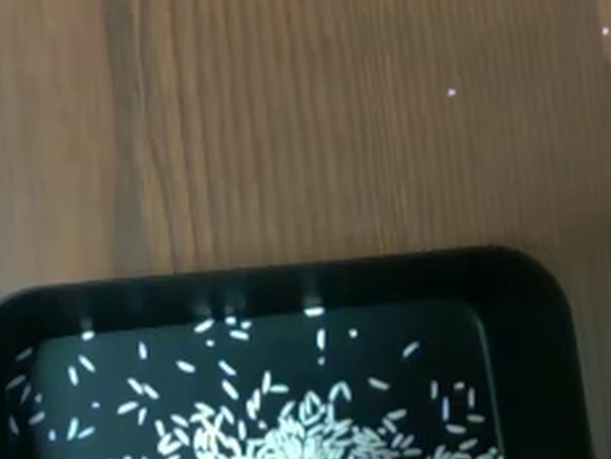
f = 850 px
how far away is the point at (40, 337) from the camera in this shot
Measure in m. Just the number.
0.263

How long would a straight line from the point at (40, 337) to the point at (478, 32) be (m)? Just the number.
0.199

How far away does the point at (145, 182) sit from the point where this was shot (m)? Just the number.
0.291

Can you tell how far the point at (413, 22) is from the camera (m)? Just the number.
0.333

